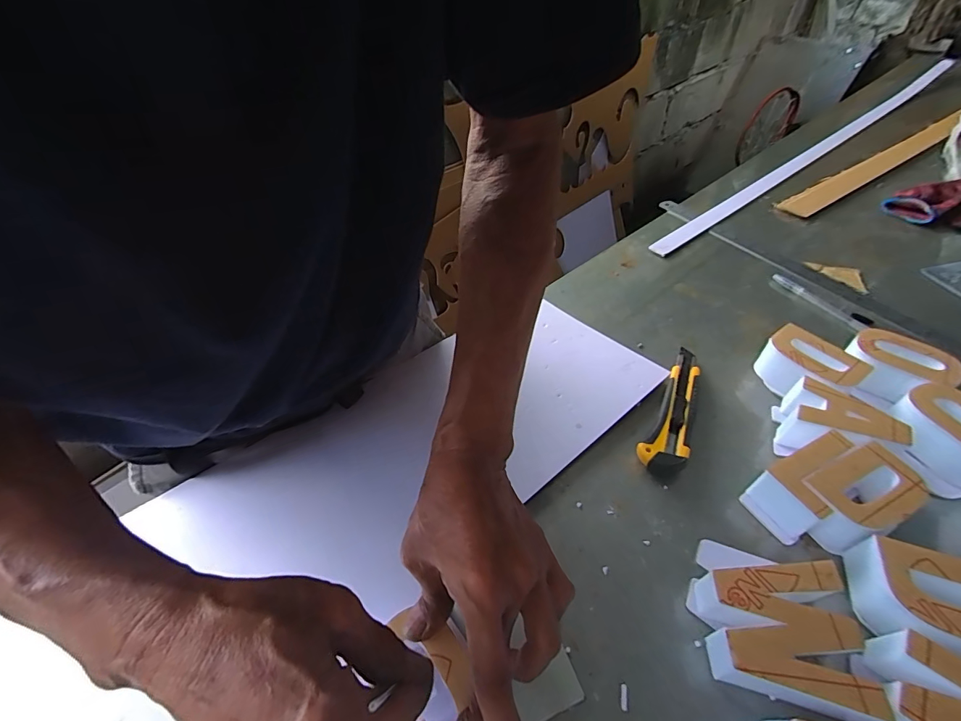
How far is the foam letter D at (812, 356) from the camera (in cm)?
43.4
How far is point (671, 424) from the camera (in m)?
0.412
